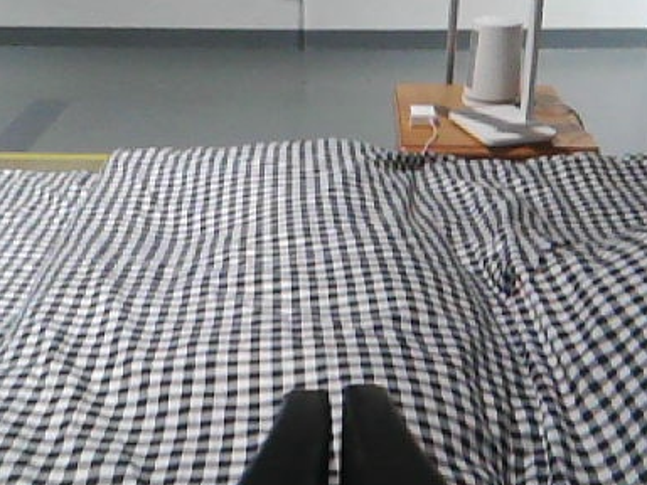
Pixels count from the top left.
the spot at pixel column 437, row 322 depth: 0.89 meters.
distance between the spot at pixel column 228, row 285 and the spot at pixel column 105, row 211: 0.35 meters.
est. distance the spot at pixel column 459, row 111 to the spot at pixel column 437, row 322: 1.00 meters.
larger camera distance the spot at pixel column 534, row 211 or the spot at pixel column 228, row 285: The spot at pixel column 534, row 211.
